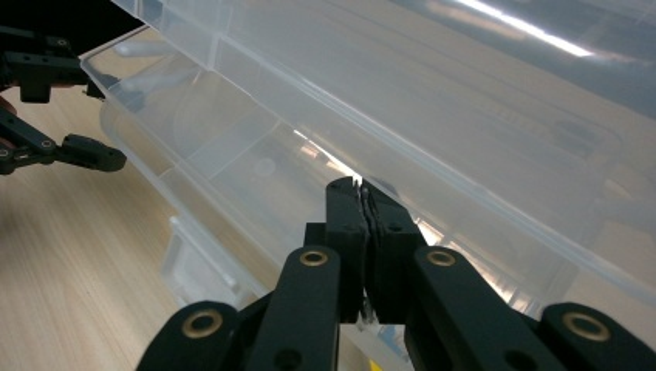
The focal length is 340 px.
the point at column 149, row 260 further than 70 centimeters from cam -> no
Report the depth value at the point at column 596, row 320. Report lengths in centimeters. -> 5.8
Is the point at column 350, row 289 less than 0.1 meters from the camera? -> yes
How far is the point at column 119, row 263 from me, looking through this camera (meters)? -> 0.295
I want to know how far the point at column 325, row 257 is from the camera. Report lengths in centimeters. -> 7.4
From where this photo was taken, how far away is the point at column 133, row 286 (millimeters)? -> 283
